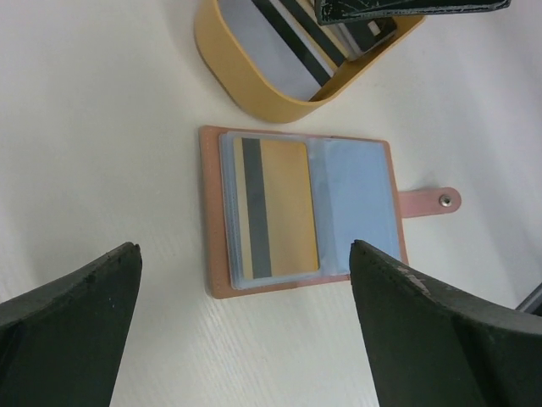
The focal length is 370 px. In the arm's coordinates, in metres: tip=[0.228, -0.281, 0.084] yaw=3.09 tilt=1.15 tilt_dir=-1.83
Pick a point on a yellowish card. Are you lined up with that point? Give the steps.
Yellowish card: pixel (275, 208)
Where the gripper would land if it went straight down: (193, 261)
Gap right in the image ≈ 0.049 m
Gap up in the image ≈ 0.035 m
Image right, in the arm's axes = (cos(yaw), sin(yaw)) = (cos(3.09), sin(3.09)) = (-0.999, 0.052)
Image up, in the arm's axes = (-sin(yaw), cos(yaw)) = (-0.052, -0.999)
Move = gap right × image right + gap up × image up = 0.049 × (-0.999, 0.052) + 0.035 × (-0.052, -0.999) = (-0.051, -0.032) m
New position = tip + move = (0.228, -0.281) + (-0.051, -0.032) = (0.177, -0.313) m
Length of the move = √((-0.051)² + (-0.032)²) = 0.060 m
Lined up (within 0.02 m)? 0.060 ≥ 0.02, so no
